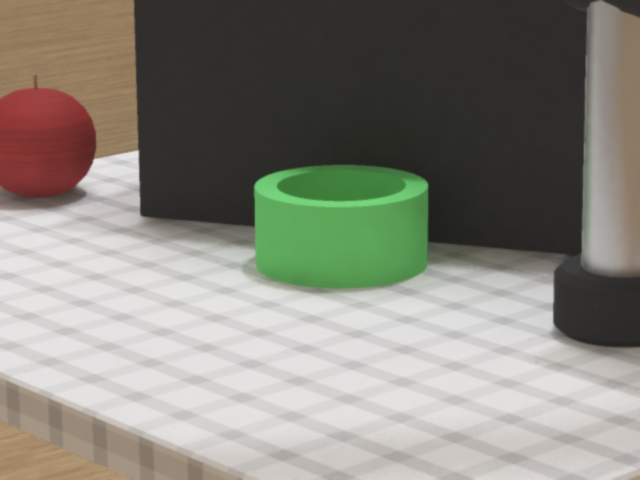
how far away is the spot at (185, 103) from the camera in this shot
It's about 1.41 metres away.
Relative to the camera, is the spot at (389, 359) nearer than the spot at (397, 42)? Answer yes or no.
Yes.
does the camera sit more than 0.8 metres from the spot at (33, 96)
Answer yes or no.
Yes.
